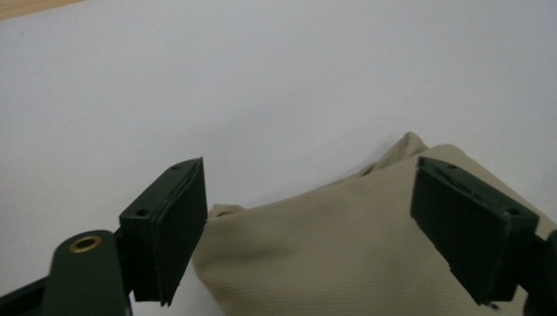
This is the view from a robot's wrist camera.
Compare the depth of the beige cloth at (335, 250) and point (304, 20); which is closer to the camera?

The beige cloth at (335, 250).

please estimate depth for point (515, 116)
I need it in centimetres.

20.1 cm.

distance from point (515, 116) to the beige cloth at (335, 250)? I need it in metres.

0.176 m.

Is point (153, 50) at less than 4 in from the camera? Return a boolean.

False

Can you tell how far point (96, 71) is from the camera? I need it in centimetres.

21.6 cm.

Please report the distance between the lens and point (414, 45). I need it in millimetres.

245 mm.

